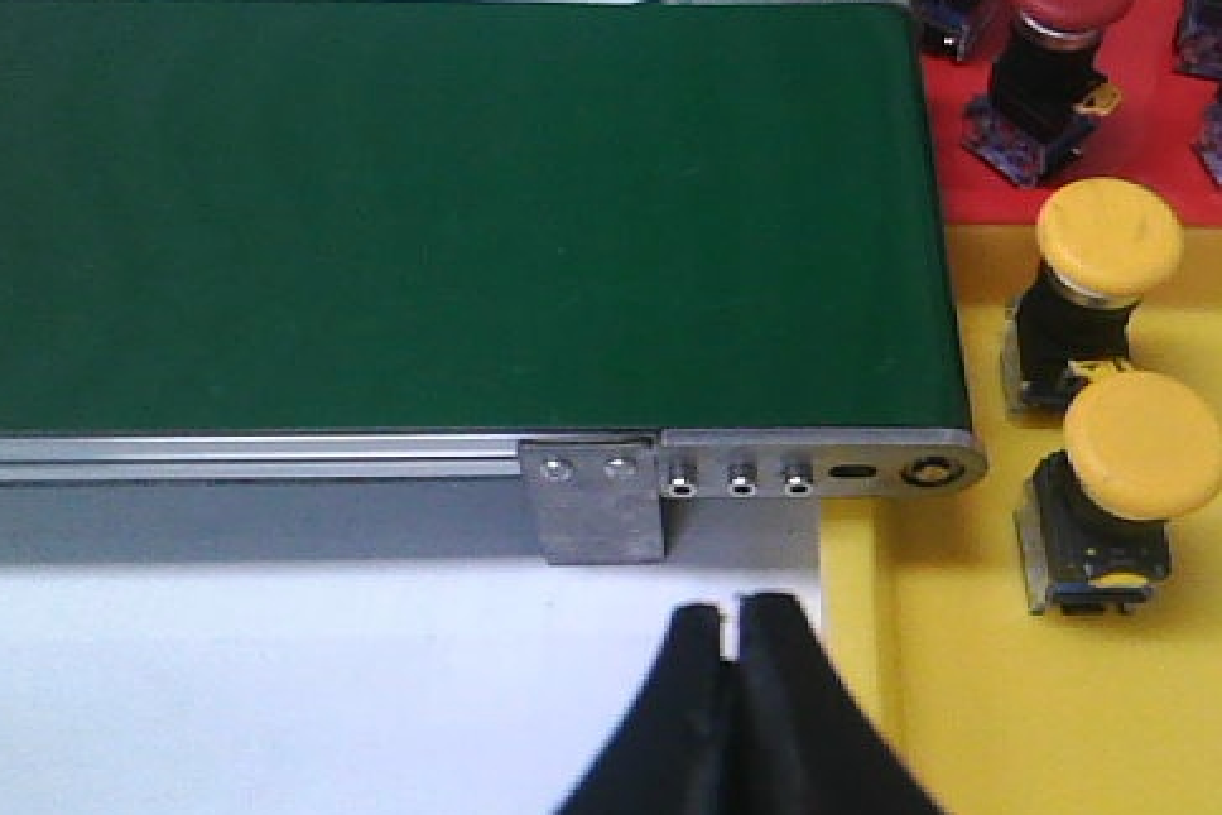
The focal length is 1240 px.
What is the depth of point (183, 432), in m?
0.294
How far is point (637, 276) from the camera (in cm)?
32.2
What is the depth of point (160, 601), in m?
0.345
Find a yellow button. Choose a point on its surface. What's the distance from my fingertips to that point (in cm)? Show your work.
Where the fingertips would meet: pixel (763, 697), depth: about 11.7 cm
Yellow button: pixel (1147, 442), depth: about 28.8 cm
Ahead = object depth - fingertip depth = 28.8 - 11.7 = 17.1 cm
Right of the fingertips: about 9.3 cm
Down from the fingertips: about -1.2 cm
Straight-line distance = sqrt(ahead^2 + right^2 + down^2) = sqrt(17.1^2 + 9.3^2 + (-1.2)^2) = 19.5 cm
